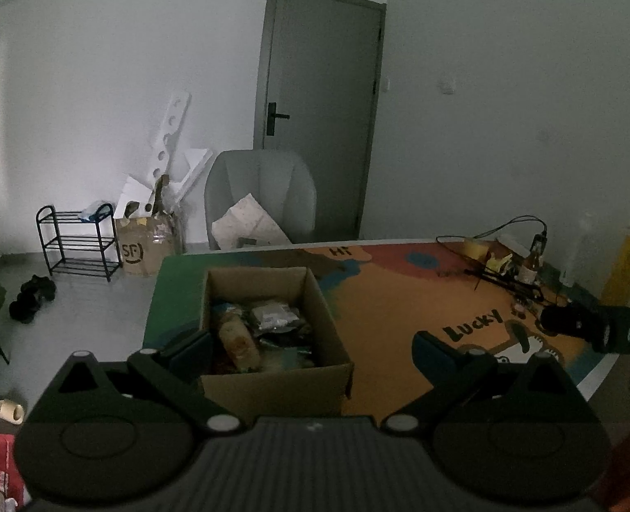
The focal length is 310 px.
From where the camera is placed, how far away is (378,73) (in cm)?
192.1

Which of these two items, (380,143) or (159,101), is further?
(380,143)

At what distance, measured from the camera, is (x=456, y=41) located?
1158mm

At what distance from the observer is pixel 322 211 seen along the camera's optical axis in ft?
7.600

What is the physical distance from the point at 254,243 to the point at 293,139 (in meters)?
1.128

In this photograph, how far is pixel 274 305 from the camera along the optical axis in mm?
415

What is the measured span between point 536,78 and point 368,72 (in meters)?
1.380

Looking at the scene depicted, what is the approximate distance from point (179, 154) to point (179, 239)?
568mm

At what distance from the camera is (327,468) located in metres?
0.045

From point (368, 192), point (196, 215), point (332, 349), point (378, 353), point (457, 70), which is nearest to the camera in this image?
point (332, 349)

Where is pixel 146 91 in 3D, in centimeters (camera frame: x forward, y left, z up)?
(155.0, 108.6, 107.4)

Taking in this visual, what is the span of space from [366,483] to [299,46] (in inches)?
87.68

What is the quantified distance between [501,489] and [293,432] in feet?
0.140

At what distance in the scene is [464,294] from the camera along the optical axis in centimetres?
62.2

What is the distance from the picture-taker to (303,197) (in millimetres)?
1255

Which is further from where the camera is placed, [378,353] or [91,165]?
[91,165]

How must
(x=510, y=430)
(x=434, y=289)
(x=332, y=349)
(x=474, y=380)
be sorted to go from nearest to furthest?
(x=510, y=430), (x=474, y=380), (x=332, y=349), (x=434, y=289)

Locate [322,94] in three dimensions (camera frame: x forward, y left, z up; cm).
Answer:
(191.7, -5.2, 111.9)

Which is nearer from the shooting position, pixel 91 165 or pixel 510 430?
pixel 510 430

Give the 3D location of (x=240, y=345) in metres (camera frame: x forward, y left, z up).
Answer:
(0.351, 0.090, -0.108)

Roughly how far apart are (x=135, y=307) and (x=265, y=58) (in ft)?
5.760

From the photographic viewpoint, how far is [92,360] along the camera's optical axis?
7.2 centimetres

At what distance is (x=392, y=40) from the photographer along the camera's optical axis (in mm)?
1694
